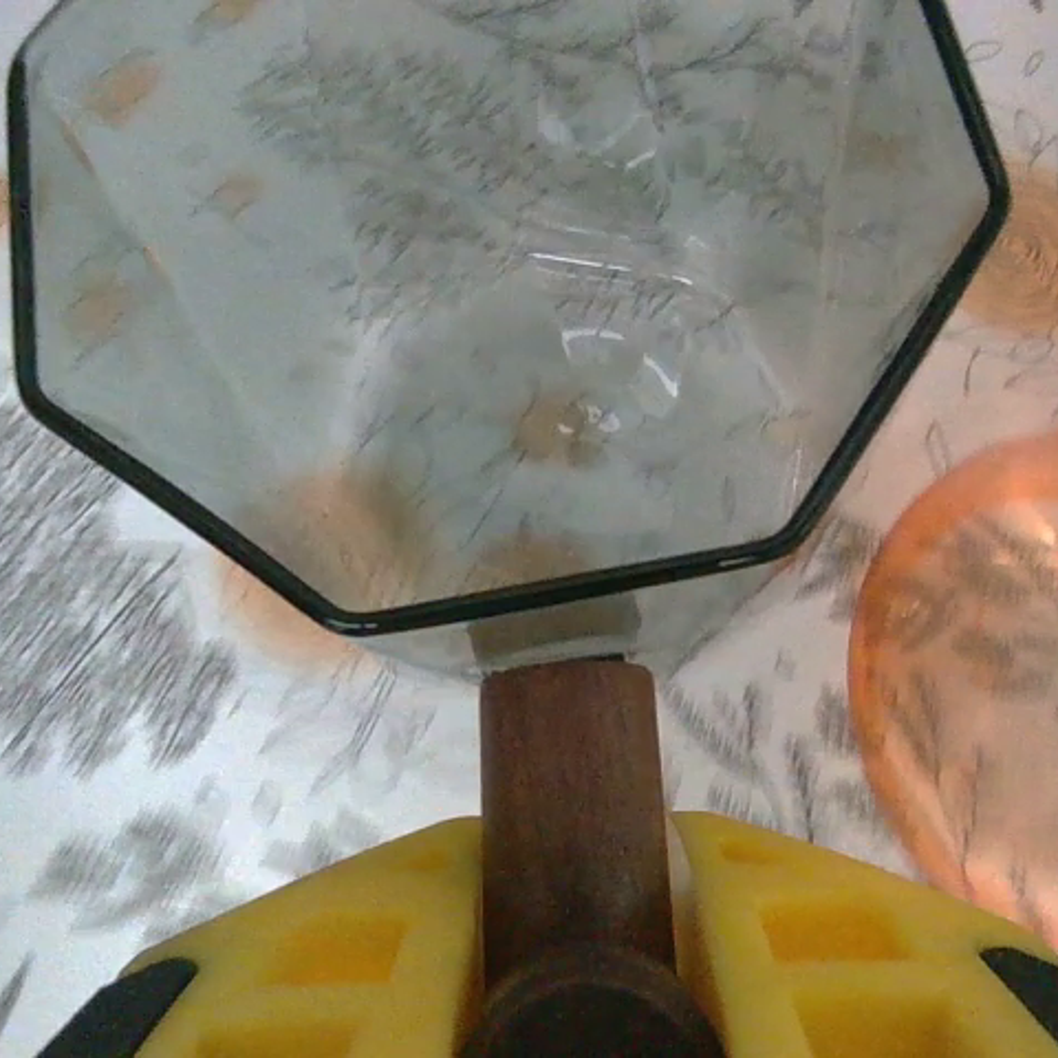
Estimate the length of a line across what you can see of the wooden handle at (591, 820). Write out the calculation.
Physical span ≈ 1.6 cm
Edge pixels: (484, 828), (664, 816)
Span in the image = sqrt((664 - 484)^2 + (828 - 816)^2) = 180 px
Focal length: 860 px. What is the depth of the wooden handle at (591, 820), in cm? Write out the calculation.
Depth = focal length * physical span / span in the image = 860 * 1.6 / 180 = 7.6 cm
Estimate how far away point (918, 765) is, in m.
0.164
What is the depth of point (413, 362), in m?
0.185
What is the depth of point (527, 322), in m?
0.189
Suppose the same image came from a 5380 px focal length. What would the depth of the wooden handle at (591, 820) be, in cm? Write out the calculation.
Depth = focal length * physical span / span in the image = 5380 * 1.6 / 180 = 47.8 cm
